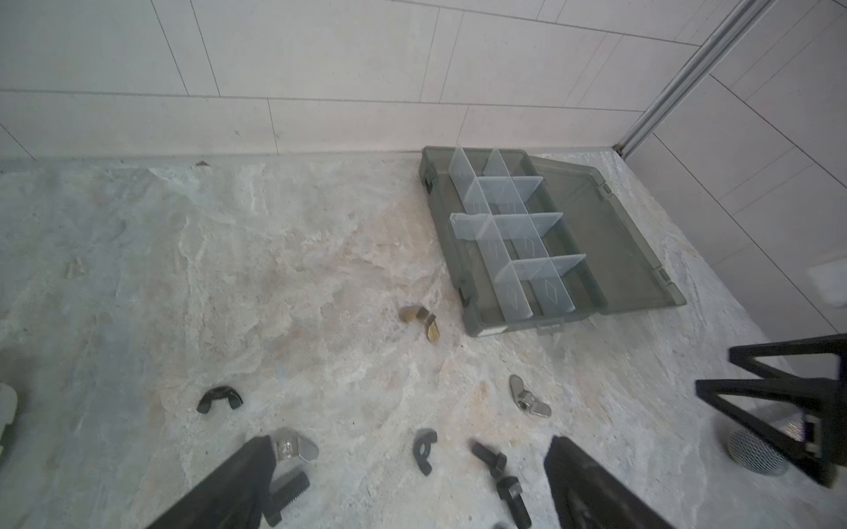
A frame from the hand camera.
If the photo were flipped vertically, which side would the lone screw seen at (x=290, y=490) be on, right or left?

left

Suppose the lone screw seen at (x=290, y=490) is pushed on its right side, camera view. Does it slide toward the pale label seen at (x=490, y=331)?

no

